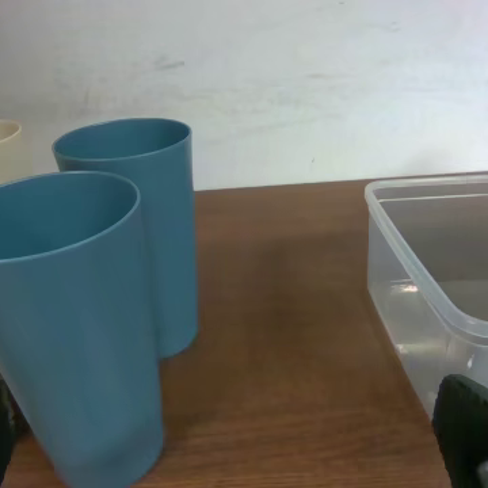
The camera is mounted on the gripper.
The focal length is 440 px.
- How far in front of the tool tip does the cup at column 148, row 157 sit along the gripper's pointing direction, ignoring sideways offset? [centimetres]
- Still 19.2 cm.
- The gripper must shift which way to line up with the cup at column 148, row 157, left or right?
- The answer is left.
